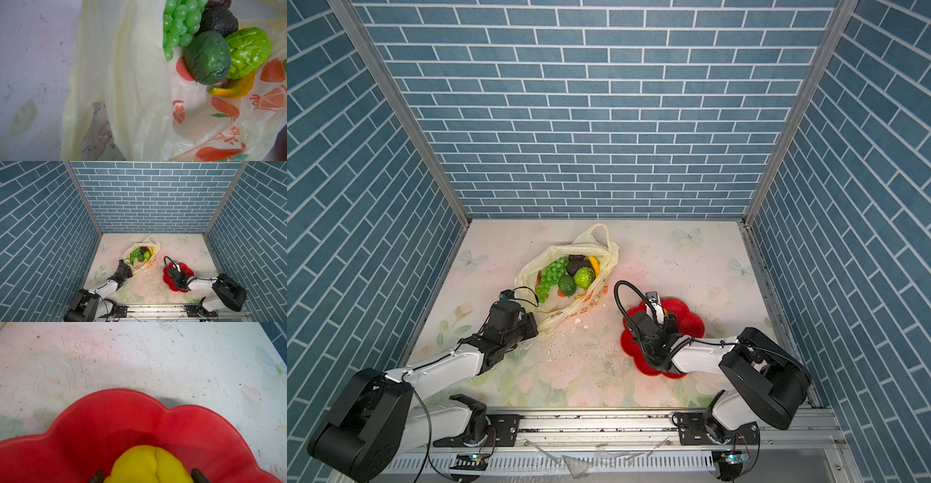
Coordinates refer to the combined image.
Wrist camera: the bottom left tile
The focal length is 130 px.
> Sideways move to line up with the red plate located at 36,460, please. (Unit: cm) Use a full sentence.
To line the gripper up with the red plate located at 36,460, it needs to move 6.6 centimeters to the left.
